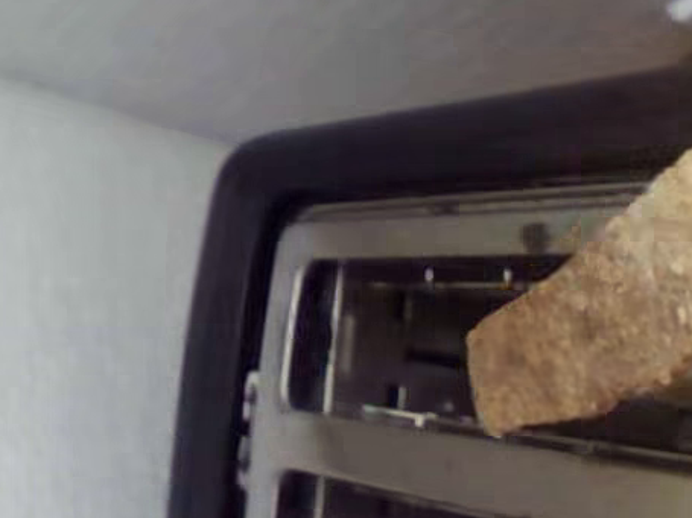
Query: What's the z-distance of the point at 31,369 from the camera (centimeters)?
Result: 48.0 centimeters
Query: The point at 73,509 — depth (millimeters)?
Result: 468 millimeters
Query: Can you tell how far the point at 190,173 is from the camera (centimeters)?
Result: 57.8 centimeters
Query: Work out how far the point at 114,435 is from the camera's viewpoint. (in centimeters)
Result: 49.4 centimeters
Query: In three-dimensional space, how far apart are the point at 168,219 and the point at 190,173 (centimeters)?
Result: 3.2 centimeters
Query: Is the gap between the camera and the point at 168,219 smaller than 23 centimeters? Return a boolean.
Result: False
